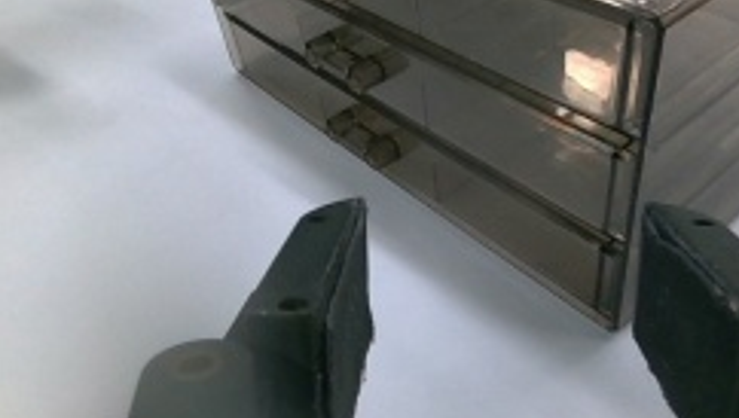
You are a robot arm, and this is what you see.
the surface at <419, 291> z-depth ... 22.0cm
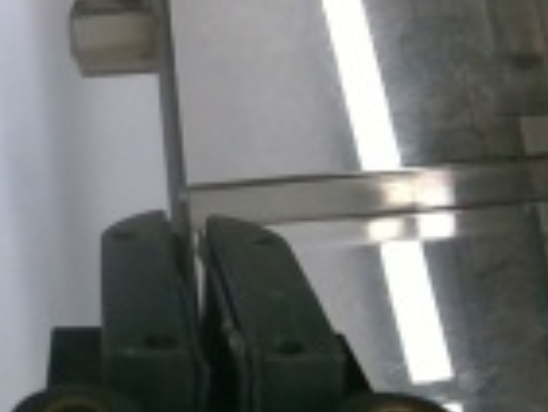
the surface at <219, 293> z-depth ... 9.3cm
